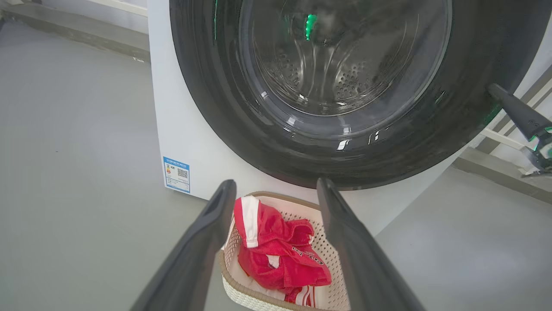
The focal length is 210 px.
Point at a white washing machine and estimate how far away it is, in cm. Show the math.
Location: (296, 100)
Edge pixels: (157, 117), (492, 117)
Apparent span = 492 - 157 = 335 px
Actual span ~ 60.6 cm
Distance = focal length * actual span / apparent span = 210 * 60.6 / 335 = 38.0 cm
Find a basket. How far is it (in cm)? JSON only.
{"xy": [296, 208], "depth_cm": 54.5}
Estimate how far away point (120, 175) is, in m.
0.631
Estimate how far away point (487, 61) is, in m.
0.265
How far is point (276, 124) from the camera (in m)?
0.415
